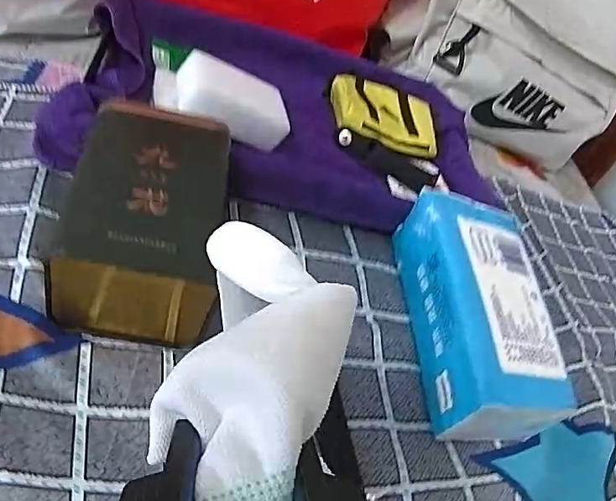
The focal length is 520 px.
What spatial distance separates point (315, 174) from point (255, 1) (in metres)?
0.220

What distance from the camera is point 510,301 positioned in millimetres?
309

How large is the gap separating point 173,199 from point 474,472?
0.235 metres

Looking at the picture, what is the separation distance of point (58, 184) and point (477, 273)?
26.5 centimetres

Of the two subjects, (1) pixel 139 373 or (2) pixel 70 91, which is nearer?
(1) pixel 139 373

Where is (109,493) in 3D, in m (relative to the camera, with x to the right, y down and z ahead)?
(-0.085, 0.106, 0.195)

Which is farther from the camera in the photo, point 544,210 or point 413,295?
point 544,210

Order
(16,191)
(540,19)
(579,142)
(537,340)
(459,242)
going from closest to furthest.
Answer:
1. (16,191)
2. (537,340)
3. (459,242)
4. (540,19)
5. (579,142)

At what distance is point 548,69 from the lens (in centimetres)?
52.6

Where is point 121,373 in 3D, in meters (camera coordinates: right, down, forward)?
(-0.092, 0.060, 0.238)

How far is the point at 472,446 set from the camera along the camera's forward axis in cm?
30.2

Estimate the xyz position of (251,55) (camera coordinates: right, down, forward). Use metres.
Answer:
(-0.049, -0.186, 0.465)

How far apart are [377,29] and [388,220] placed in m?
0.263

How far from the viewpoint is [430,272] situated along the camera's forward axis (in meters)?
0.328

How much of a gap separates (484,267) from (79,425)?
9.99 inches

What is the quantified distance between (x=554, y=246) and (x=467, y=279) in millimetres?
268

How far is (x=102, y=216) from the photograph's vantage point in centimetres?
21.8

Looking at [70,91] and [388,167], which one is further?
[388,167]

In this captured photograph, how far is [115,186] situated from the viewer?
0.233 metres

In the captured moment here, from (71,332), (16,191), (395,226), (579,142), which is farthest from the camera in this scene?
(579,142)

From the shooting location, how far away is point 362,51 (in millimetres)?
529

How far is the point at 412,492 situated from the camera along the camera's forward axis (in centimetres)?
26.0

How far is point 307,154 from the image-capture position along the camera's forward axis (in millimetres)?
406
